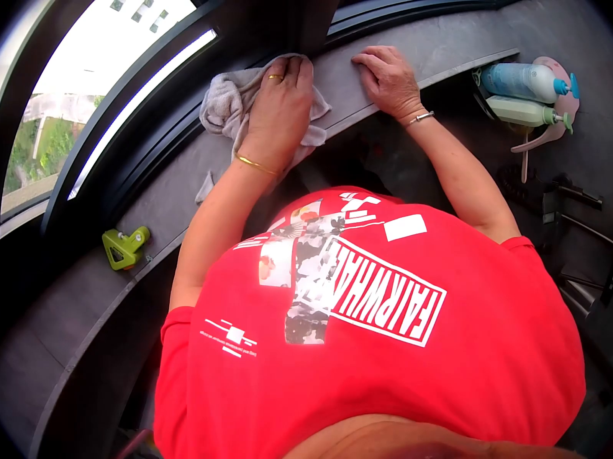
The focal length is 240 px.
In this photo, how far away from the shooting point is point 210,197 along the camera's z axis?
290mm

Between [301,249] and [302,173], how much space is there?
107.8 centimetres

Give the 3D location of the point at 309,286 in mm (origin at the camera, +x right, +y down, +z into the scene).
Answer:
(2, 47, 191)

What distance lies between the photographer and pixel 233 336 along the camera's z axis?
0.17 meters

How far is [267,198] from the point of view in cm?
131.0

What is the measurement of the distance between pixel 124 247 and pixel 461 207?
23.27 inches

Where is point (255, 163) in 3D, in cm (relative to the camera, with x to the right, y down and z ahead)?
(-6.4, -8.3, 28.3)

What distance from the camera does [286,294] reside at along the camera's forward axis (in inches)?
7.49

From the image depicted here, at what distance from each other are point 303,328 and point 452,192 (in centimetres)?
28.9

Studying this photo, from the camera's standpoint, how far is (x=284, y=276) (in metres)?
0.20

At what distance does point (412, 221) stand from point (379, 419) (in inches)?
6.32

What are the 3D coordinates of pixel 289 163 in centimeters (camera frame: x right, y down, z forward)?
(-2.7, -10.3, 36.0)

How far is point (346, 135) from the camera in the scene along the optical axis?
1.12m

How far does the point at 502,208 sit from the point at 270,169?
32.2 cm

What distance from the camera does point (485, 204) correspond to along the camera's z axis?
0.25 m

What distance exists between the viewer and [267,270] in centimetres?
20.0

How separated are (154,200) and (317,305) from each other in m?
0.36

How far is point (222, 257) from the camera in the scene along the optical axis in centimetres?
22.4
